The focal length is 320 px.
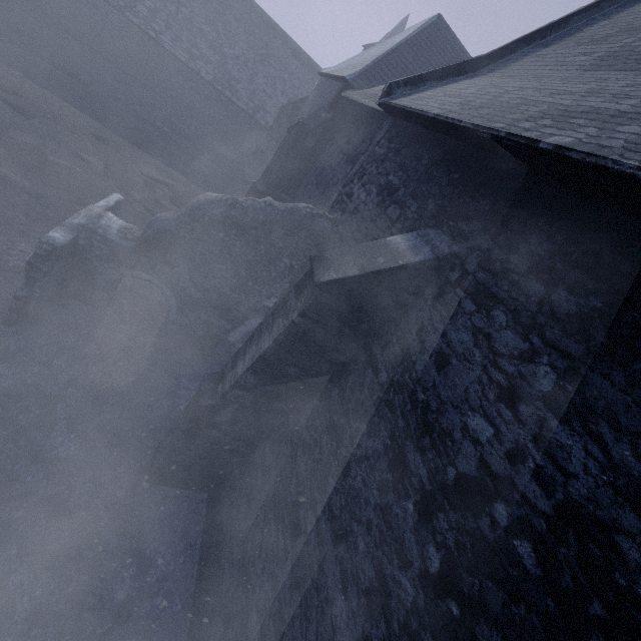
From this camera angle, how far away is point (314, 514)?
3.47m

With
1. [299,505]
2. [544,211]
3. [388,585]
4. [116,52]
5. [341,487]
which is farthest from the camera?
[116,52]

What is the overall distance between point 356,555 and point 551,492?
1752 mm

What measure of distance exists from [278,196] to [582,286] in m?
14.2

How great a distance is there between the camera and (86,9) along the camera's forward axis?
20.5 metres

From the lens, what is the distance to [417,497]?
2.61 meters

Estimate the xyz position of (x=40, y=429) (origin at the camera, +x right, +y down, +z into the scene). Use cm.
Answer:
(-442, 172, 506)

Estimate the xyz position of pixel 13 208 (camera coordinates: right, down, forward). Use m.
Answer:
(-7.46, -2.71, 7.79)

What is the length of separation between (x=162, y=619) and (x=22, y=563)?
1937 mm

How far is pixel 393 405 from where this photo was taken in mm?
3236

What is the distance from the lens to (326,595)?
2912 millimetres

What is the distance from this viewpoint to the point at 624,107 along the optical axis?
2705 millimetres

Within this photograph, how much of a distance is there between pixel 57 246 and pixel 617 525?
7751mm

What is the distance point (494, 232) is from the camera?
313 centimetres

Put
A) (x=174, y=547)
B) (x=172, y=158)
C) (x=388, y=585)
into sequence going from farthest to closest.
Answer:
(x=172, y=158) → (x=174, y=547) → (x=388, y=585)

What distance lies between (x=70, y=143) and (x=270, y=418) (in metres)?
13.1

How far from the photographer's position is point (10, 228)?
733cm

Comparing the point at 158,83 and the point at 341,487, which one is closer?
the point at 341,487

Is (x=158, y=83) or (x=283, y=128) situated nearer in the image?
(x=283, y=128)

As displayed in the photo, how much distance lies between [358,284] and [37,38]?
24217mm

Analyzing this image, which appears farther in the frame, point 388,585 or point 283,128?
point 283,128

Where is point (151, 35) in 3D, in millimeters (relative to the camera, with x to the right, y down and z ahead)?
(-11338, -19143, 21531)

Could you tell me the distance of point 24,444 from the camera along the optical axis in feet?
15.8
